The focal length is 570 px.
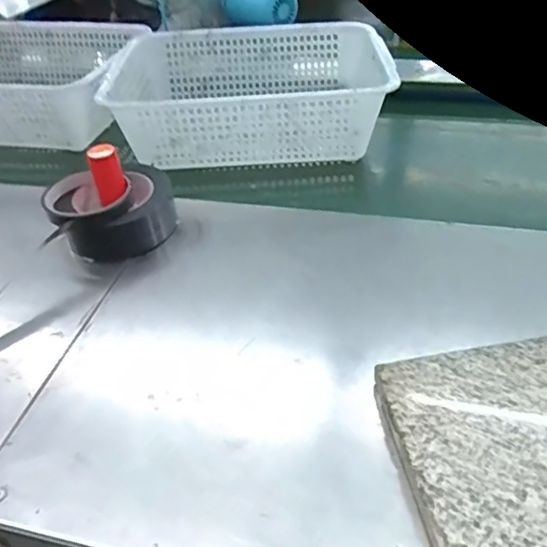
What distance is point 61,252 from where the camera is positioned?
640mm

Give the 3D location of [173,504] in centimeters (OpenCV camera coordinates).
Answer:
(-7.0, 16.1, 39.8)

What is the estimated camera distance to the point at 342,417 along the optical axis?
437mm

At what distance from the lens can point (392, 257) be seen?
566 millimetres

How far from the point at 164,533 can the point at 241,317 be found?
19.8cm

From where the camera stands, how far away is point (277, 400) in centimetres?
44.9

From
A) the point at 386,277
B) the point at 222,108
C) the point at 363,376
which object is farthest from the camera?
the point at 222,108

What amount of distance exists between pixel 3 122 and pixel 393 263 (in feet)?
2.225

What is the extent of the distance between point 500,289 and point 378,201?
0.927ft

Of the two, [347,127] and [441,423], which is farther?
[347,127]

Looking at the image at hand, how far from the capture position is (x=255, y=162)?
2.672 feet

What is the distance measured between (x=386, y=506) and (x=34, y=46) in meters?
1.064

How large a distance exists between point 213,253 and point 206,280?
0.048m

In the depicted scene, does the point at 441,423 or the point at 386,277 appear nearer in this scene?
the point at 441,423

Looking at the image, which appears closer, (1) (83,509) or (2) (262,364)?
(1) (83,509)

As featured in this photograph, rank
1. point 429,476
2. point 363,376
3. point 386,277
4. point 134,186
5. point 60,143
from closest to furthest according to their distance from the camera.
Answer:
1. point 429,476
2. point 363,376
3. point 386,277
4. point 134,186
5. point 60,143

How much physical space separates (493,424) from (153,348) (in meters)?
0.279

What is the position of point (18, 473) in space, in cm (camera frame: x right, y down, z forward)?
(-19.0, 14.8, 42.4)

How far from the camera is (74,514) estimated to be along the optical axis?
400mm

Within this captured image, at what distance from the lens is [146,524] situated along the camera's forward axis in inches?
15.31

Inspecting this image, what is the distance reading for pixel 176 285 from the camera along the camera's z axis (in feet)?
1.832

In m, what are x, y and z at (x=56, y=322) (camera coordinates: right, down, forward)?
(-0.212, 0.048, 0.560)

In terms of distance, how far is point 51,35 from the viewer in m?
1.057
